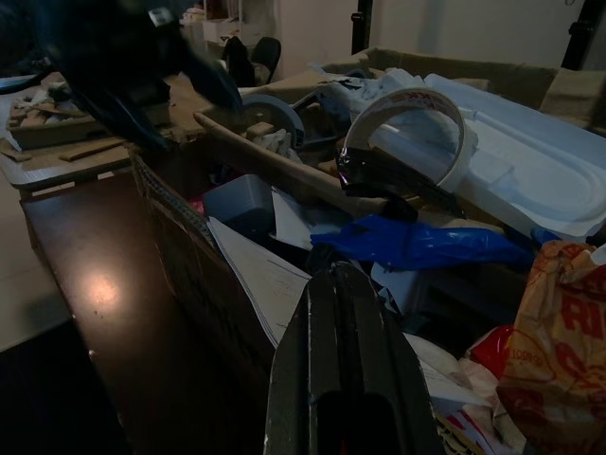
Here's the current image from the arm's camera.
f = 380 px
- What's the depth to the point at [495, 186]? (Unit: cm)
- 23.2cm.
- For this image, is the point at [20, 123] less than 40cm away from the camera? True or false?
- False.
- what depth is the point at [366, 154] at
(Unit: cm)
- 22.8cm.
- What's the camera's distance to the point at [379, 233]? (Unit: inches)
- 8.3in.
